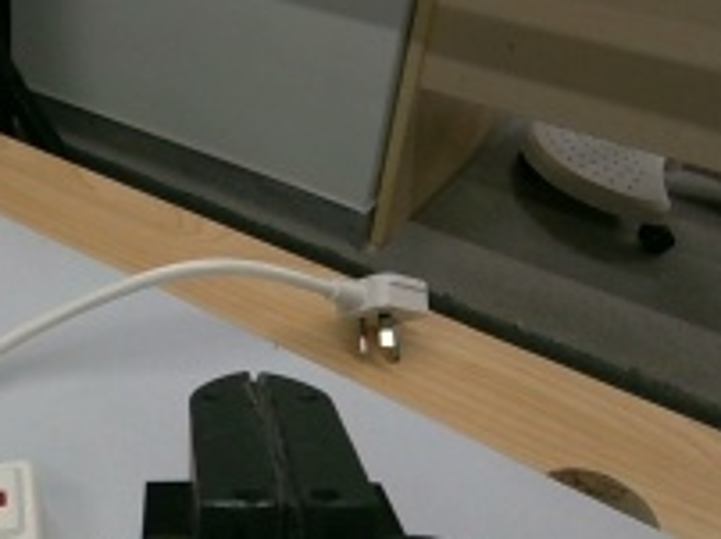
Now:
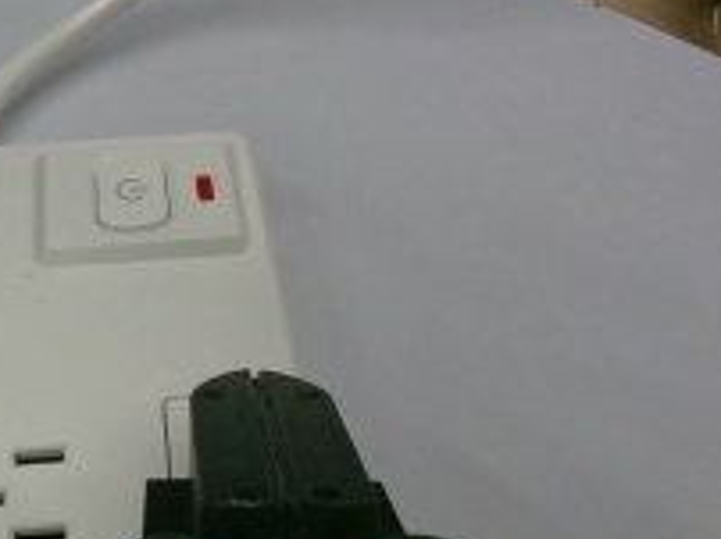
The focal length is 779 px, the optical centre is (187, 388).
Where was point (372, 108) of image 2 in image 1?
[128, 426]
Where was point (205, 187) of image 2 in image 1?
[1, 498]
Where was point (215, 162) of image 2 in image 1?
[9, 481]
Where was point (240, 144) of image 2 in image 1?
[26, 468]
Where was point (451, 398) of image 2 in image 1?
out of view
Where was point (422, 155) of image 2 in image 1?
[156, 455]
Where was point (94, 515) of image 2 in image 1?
out of view
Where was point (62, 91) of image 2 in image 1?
out of view
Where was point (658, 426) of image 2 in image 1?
out of view
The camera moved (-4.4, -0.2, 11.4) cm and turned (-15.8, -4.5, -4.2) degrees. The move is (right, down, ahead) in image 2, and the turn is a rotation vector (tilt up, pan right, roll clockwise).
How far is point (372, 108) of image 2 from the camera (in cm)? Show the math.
In image 1: (128, 426)
Lens distortion: small
Corrected for the turn = (128, 426) rotated by (15.8, 4.5, 4.2) degrees = (194, 206)
Shift in x = 194 − 372 = -178 px
Pixels from centre = 194 − 187 = 7 px
Depth = (focal length × move right − pixels from centre × move ahead) / shift = (779 × (-4.4) − 7 × 11.4) / (-178) = (-3427.6 − 79.8) / (-178) = -3507.4 / (-178) = 19.7 cm
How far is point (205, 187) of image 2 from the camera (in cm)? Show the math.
In image 1: (1, 498)
Lens distortion: small
Corrected for the turn = (1, 498) rotated by (15.8, 4.5, 4.2) degrees = (65, 270)
Shift in x = 65 − 205 = -140 px
Pixels from centre = 65 − 187 = -122 px
Depth = (focal length × move right − pixels from centre × move ahead) / shift = (779 × (-4.4) − (-122) × 11.4) / (-140) = (-3427.6 − (-1390.8)) / (-140) = -2036.8 / (-140) = 14.5 cm
